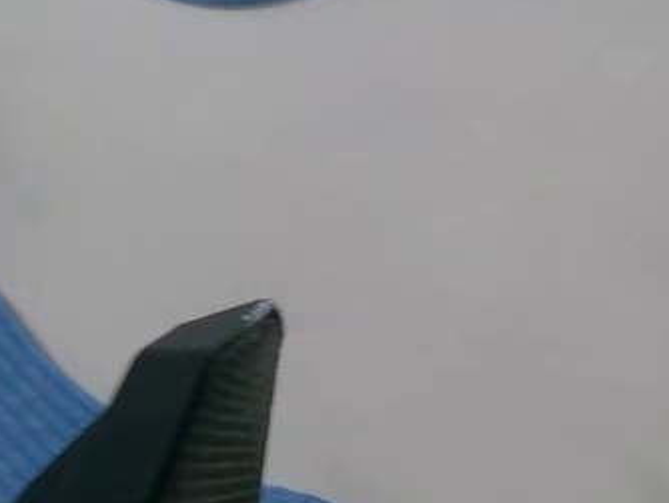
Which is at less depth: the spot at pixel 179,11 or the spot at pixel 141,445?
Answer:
Of the spot at pixel 179,11 and the spot at pixel 141,445, the shallower in depth is the spot at pixel 141,445.
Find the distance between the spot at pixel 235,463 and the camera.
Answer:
The range from the camera to the spot at pixel 235,463 is 83 mm.
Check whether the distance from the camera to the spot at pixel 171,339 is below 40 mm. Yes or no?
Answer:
no
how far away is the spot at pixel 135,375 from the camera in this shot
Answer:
The spot at pixel 135,375 has a depth from the camera of 78 mm.
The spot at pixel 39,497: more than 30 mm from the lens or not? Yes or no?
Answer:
yes
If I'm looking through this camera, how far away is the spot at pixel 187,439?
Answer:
The scene depth at the spot at pixel 187,439 is 69 mm.
